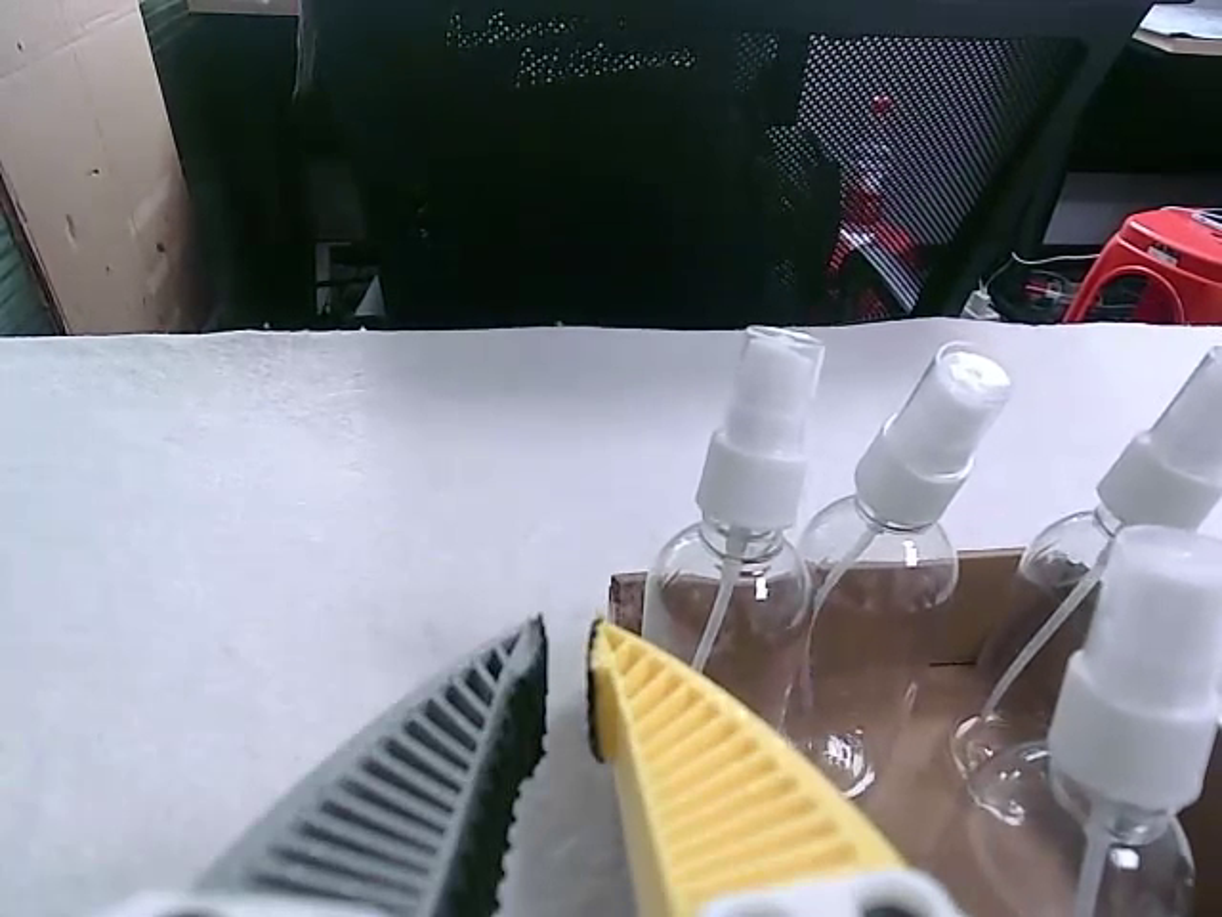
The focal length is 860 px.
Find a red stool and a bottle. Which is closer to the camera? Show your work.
Red stool: pixel (1169, 247), depth ≈ 152.0 cm
Bottle: pixel (881, 554), depth ≈ 21.7 cm
Depths: 21.7 < 152.0
Answer: bottle
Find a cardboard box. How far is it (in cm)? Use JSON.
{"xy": [90, 172], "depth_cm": 104.9}
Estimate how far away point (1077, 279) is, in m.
2.226
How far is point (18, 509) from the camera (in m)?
0.371
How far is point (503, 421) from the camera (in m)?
0.439
